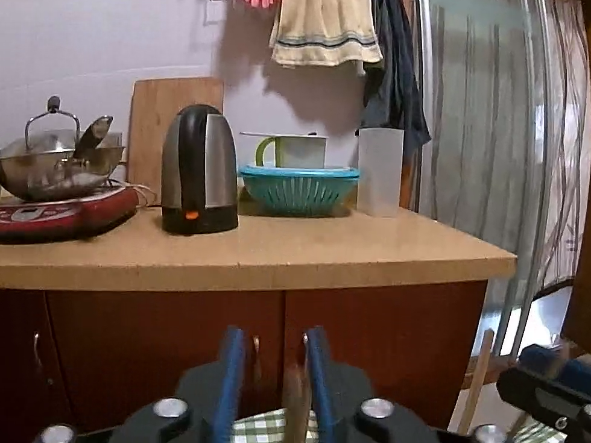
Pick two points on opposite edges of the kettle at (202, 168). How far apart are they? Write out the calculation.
Actual size ≈ 13.8 cm
Edges: (162, 170), (236, 168)
Size in the image = √((236 − 162)² + (170 − 168)²) = 74 px
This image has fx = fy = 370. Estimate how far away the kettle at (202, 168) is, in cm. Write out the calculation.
Depth = focal length × actual size / size in the image = 370 × 13.8 / 74 = 69.0 cm
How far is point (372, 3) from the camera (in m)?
0.89
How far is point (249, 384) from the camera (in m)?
0.57
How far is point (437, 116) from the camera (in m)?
1.33
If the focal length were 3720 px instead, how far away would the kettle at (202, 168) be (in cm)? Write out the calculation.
Depth = focal length × actual size / size in the image = 3720 × 13.8 / 74 = 693.7 cm
